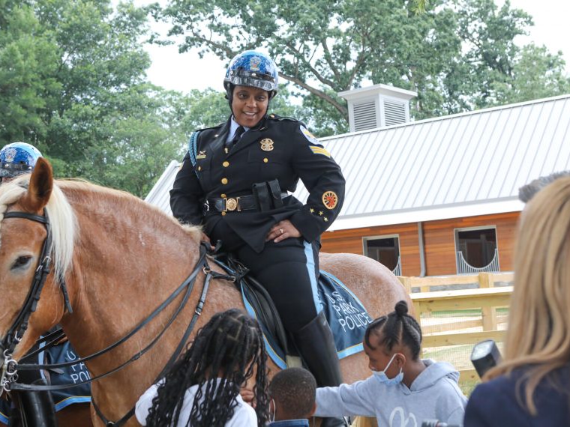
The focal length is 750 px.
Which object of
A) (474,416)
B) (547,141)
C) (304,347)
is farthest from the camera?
(547,141)

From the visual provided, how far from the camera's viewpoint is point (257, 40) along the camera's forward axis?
38.3m

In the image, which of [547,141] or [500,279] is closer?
[500,279]

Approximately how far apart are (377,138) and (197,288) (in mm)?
21509

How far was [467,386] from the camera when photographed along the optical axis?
28.9 feet

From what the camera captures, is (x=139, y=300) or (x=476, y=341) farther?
(x=476, y=341)

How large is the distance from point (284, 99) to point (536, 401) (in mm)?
40483

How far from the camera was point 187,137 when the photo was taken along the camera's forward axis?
4711 cm

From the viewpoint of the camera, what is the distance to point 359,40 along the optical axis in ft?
123

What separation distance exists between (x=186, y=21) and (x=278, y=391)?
120 feet

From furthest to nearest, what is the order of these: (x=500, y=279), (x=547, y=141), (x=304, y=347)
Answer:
(x=547, y=141), (x=500, y=279), (x=304, y=347)

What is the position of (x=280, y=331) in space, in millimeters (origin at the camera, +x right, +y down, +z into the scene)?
(-23, 669, 4242)

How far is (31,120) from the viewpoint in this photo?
108 feet

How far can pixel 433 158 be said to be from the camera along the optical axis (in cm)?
2276

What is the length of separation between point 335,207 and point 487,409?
3.31 meters

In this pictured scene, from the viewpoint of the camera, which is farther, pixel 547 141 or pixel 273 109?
pixel 273 109

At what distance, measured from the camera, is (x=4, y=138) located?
1300 inches

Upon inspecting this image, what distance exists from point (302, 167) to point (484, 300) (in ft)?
13.9

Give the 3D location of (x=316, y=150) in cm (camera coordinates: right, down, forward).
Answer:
(19, -39, 466)

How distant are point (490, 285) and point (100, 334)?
1039 centimetres

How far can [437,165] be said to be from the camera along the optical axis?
22.4 m

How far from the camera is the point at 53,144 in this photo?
36.7m

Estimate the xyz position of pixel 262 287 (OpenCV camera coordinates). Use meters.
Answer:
(-0.13, 0.42, 4.29)
